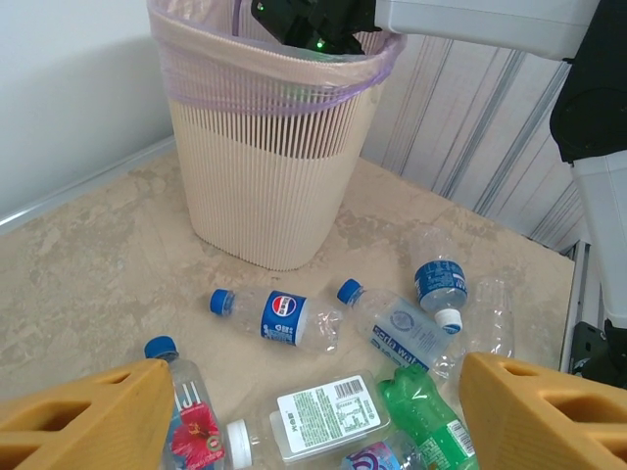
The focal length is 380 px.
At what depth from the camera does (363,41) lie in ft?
1.625

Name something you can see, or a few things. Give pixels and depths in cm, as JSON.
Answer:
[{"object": "bin", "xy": [265, 147], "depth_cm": 39.2}, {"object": "white-labelled bottle", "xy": [313, 416], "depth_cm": 36.7}]

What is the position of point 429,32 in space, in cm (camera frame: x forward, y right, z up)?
(35.9, 11.4, 18.9)

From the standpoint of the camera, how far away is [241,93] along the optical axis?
0.356m

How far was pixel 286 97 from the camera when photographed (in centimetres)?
34.4

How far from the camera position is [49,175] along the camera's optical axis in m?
0.637

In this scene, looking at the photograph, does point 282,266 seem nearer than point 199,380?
No

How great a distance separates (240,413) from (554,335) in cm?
44.4

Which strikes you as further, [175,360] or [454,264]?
[454,264]

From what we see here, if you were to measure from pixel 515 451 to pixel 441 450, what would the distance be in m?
0.331

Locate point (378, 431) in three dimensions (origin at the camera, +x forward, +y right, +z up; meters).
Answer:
(0.372, 0.068, -0.195)

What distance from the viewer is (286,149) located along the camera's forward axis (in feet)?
1.273

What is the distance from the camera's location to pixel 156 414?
8.5 centimetres

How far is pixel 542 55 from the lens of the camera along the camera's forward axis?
1.041 ft

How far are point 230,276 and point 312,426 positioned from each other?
231mm

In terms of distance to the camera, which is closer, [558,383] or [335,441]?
[558,383]

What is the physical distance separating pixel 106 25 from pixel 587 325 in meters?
0.857

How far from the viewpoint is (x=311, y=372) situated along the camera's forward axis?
1.447ft
